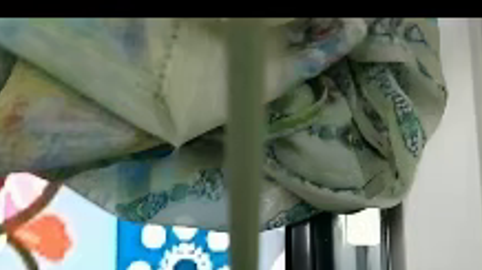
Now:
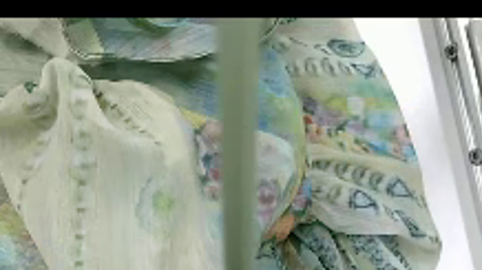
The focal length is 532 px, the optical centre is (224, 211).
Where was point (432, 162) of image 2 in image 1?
[452, 34]
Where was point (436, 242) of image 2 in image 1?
[443, 90]
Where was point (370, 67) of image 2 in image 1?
out of view
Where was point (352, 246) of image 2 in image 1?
[366, 77]
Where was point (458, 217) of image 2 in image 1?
[470, 87]
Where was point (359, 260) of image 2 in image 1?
[370, 89]
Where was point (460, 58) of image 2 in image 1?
out of view
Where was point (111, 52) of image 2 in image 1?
out of view
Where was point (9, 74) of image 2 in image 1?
out of view
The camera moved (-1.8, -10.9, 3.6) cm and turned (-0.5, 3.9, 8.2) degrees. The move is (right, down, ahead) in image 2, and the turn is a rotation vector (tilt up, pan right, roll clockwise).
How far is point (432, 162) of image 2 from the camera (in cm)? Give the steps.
Match in image 1: (452, 34)
Lens distortion: small
With the camera's turn undone = (452, 34) rotated by (0.5, -3.9, -8.2) degrees = (384, 6)
Disparity in y = 6 - 162 = -156 px
Pixels from centre = 6 - 211 = -205 px
Depth = (focal length · move down - pixels from centre · move ahead) / disparity = (532 · (-10.9) - (-205) · 3.6) / (-156) = (-5798.8 - (-738)) / (-156) = -5060.8 / (-156) = 32.4 cm
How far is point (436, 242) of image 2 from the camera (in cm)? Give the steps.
Match in image 1: (443, 90)
Lens distortion: small
With the camera's turn undone = (443, 90) rotated by (0.5, -3.9, -8.2) degrees = (383, 61)
Disparity in y = 61 - 242 = -181 px
Pixels from centre = 61 - 211 = -150 px
Depth = (focal length · move down - pixels from centre · move ahead) / disparity = (532 · (-10.9) - (-150) · 3.6) / (-181) = (-5798.8 - (-540)) / (-181) = -5258.8 / (-181) = 29.1 cm
